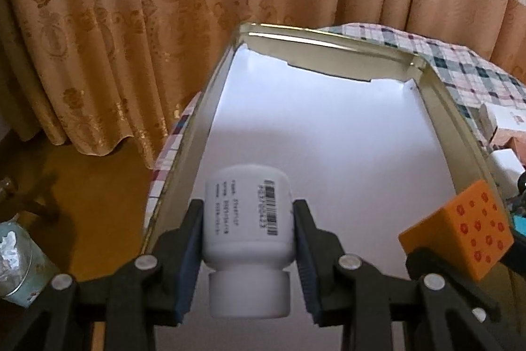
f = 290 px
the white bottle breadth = 32 mm
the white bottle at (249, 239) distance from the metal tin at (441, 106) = 218 mm
